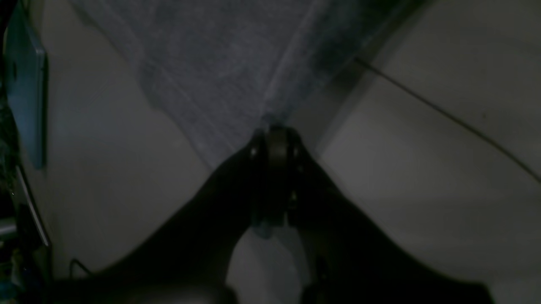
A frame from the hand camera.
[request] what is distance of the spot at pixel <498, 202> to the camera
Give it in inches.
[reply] 3.6
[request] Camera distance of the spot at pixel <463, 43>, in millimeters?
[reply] 87
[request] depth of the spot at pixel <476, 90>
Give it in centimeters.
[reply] 8.8
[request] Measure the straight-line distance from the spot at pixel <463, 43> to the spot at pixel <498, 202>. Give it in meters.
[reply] 0.065
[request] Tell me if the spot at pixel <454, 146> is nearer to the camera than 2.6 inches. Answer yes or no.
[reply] no
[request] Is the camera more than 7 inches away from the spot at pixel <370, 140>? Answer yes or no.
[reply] no
